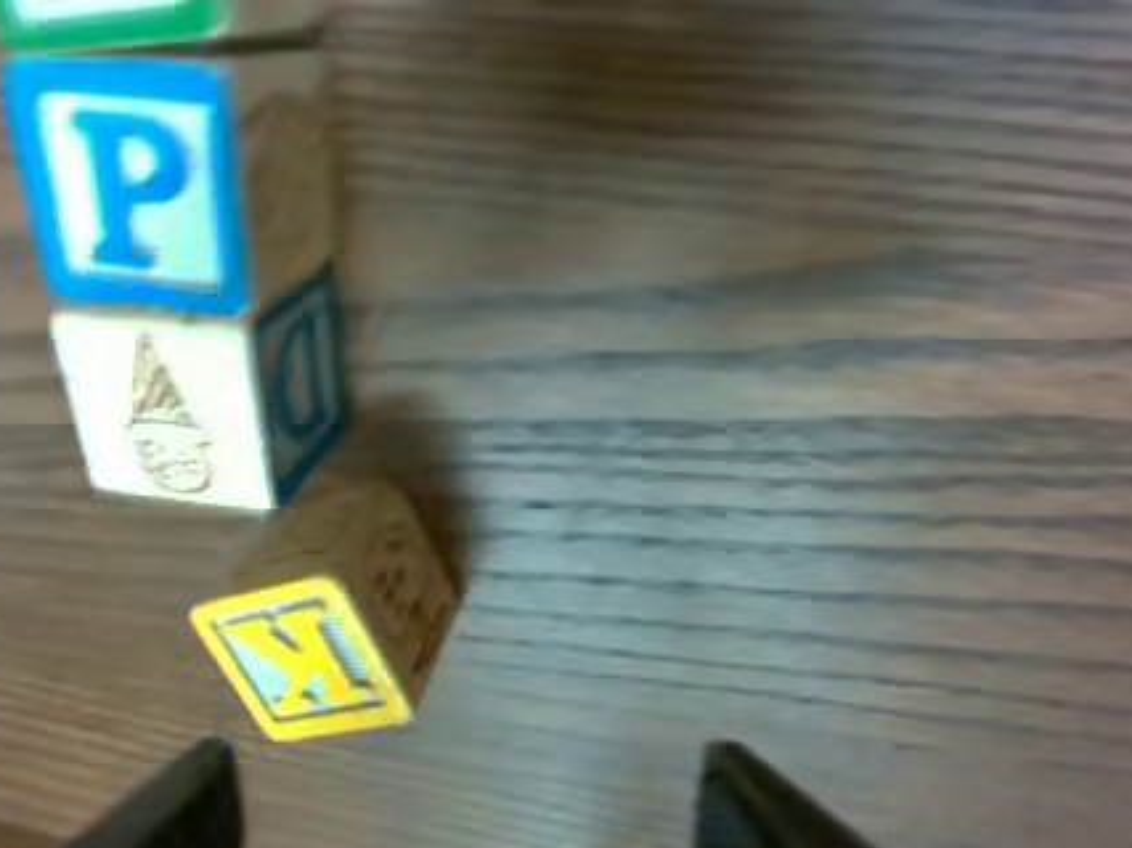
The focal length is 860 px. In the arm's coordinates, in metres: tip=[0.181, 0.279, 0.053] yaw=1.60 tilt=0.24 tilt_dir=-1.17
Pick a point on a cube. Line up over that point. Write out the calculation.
Cube: pixel (327, 634)
Spot straight below the gripper: (548, 503)
Gap right in the picture ≈ -0.028 m
Gap up in the picture ≈ -0.009 m
Picture right, in the arm's axes = (cos(yaw), sin(yaw)) = (cos(1.60), sin(1.60)) = (-0.029, 1.000)
Picture up, in the arm's axes = (-sin(yaw), cos(yaw)) = (-1.000, -0.029)
Move = gap right * picture right + gap up * picture up = -0.028 * (-0.029, 1.000) + (-0.009) * (-1.000, -0.029) = (0.010, -0.028) m
Goal = tip + move = (0.181, 0.279) + (0.010, -0.028) = (0.191, 0.251) m
Distance to move = sqrt(0.010^2 + (-0.028)^2) = 0.030 m
Lined up before moving (within 0.02 m)? 0.030 >= 0.02, so no
